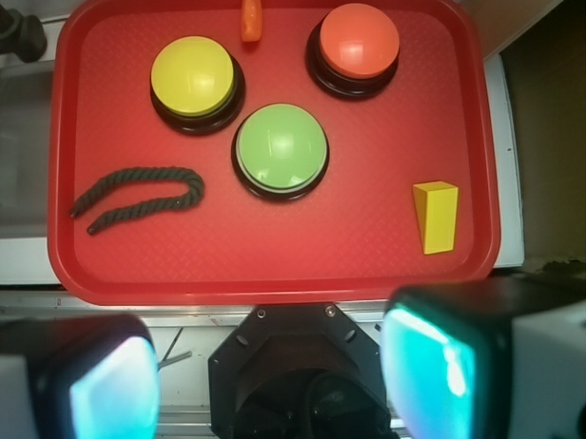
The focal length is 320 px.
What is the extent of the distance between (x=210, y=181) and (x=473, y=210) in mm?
251

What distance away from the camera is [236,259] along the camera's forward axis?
0.280 meters

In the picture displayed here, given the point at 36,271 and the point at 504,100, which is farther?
the point at 504,100

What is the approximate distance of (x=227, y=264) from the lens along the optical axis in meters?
0.279

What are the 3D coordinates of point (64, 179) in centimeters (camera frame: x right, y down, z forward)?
(-20.7, -3.7, 26.5)

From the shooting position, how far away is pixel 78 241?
269 millimetres

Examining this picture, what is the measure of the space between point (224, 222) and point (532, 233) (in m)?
0.298

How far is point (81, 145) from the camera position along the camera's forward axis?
10.81 inches

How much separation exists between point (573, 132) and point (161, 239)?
36.8 centimetres

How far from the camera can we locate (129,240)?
0.273m

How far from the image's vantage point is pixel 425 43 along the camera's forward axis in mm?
312

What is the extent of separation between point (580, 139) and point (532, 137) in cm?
5.5

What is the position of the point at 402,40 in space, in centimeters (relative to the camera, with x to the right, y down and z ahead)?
(11.0, -17.9, 31.0)

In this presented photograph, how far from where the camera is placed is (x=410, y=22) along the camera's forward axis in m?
0.312

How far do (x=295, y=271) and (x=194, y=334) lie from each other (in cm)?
10.7

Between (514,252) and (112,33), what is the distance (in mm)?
452

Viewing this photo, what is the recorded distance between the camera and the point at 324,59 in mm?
274

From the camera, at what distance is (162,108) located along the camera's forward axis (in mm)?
264

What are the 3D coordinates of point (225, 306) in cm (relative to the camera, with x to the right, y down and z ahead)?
(-6.0, 7.8, 27.8)
